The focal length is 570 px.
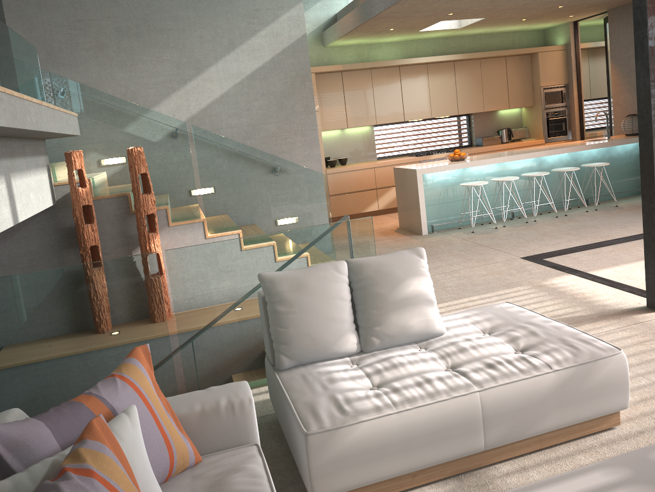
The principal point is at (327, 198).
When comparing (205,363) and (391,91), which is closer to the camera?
(205,363)

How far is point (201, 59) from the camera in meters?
6.66

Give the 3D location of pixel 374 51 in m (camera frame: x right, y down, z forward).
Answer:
(0.83, -2.60, 10.01)

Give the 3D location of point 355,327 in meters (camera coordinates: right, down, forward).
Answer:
(0.16, 0.71, 3.12)

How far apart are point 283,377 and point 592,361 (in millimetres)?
1467

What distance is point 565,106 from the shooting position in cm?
1057

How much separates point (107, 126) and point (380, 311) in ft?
11.3

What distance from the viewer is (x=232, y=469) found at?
2.05 metres

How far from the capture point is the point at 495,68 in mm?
10248

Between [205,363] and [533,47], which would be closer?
[205,363]

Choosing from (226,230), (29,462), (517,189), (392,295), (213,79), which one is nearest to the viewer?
(29,462)

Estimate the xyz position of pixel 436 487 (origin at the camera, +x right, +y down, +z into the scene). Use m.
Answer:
(0.47, 1.25, 2.45)

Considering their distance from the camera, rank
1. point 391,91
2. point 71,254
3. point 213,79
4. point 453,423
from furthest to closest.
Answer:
1. point 391,91
2. point 213,79
3. point 71,254
4. point 453,423

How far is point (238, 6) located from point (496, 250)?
413 cm

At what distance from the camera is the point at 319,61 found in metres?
9.75

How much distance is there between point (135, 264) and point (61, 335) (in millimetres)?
572

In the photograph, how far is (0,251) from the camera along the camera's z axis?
16.4ft

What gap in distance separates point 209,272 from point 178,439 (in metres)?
1.50

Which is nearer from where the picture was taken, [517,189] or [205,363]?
[205,363]

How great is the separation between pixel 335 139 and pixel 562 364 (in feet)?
25.0

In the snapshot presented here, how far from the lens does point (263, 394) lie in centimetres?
351

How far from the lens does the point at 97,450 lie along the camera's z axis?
149 cm

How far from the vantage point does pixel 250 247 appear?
3524 millimetres
